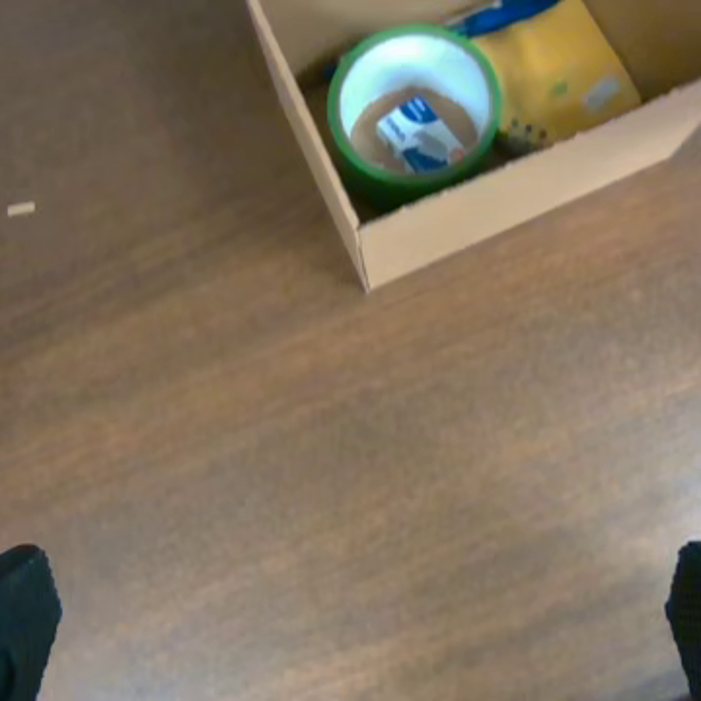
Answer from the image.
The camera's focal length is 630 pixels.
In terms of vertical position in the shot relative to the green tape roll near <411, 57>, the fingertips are further down.
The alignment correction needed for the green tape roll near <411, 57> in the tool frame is 2 cm to the right and 7 cm up.
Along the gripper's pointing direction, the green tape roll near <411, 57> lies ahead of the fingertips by 31 cm.
